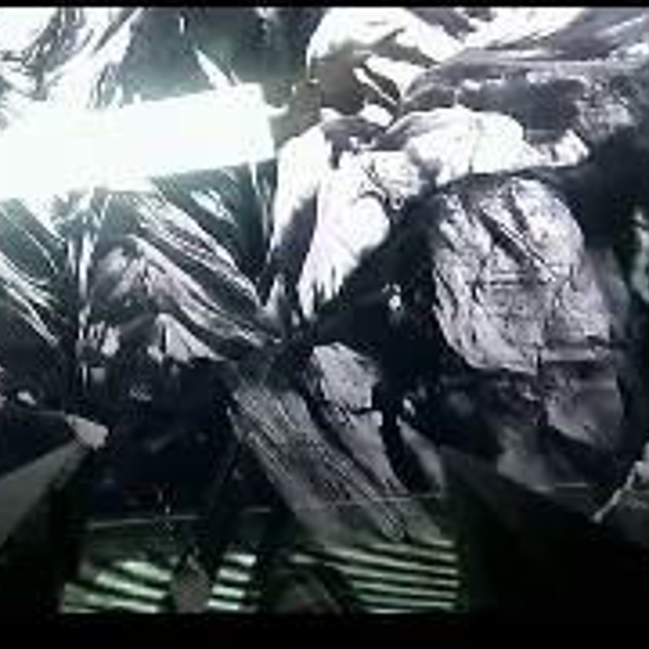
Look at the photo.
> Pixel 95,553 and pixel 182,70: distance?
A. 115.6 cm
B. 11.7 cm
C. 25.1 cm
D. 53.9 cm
C
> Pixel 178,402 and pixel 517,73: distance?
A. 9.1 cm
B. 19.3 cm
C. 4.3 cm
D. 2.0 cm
B
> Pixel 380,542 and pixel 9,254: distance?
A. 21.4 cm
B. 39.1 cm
A
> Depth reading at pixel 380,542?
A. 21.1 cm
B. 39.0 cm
B
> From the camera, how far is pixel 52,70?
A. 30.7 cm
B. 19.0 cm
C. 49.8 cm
A
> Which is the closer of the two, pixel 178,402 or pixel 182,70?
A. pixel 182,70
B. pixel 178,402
A
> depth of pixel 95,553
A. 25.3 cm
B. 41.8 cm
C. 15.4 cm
B
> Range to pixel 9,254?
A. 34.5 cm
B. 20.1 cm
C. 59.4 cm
A
